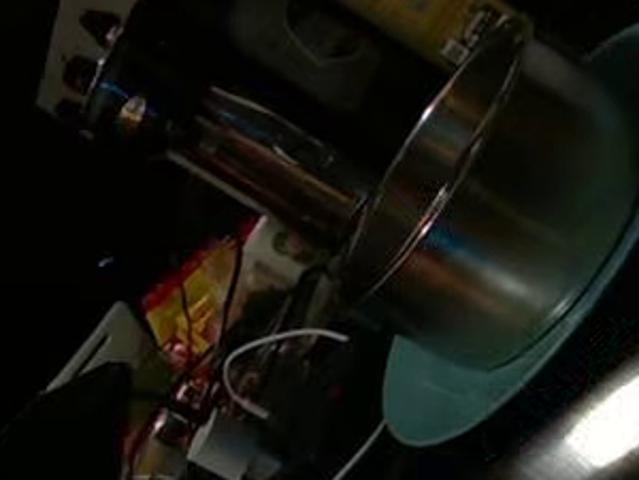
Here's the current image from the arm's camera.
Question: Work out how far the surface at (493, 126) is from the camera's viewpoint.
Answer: About 12 inches from the camera.

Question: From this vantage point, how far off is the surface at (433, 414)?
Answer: Somewhere near 15 inches.

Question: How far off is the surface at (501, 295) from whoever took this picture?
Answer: Approximately 13 inches.

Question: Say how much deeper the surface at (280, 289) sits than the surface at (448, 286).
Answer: Around 22 inches, I think.

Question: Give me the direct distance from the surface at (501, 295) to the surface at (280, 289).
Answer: They're about 23 inches apart.

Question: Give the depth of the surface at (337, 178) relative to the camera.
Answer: The surface at (337, 178) sits about 25 inches away.

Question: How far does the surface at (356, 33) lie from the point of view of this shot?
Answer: I'd estimate 26 inches.

